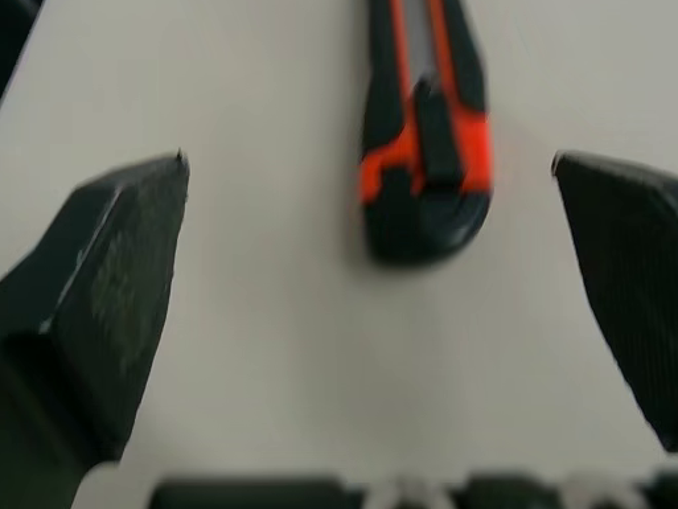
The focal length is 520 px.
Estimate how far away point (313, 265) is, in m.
0.148
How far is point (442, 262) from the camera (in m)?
0.144
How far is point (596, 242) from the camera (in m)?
0.083
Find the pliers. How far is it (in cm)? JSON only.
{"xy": [427, 160], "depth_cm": 15.1}
